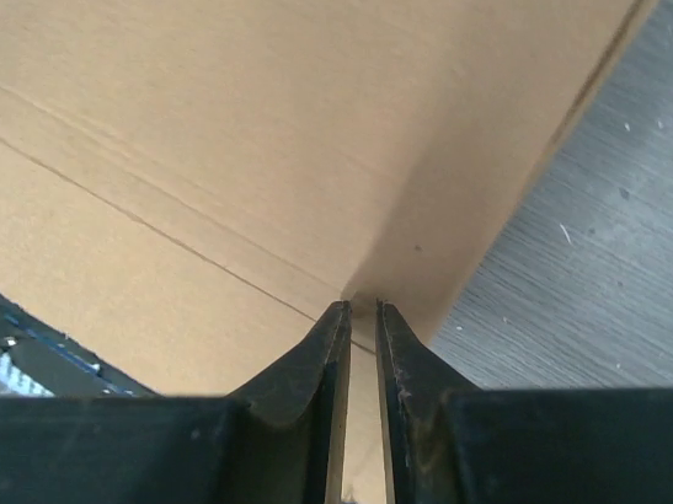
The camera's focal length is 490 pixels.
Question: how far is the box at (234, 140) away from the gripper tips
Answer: Around 6.5cm.

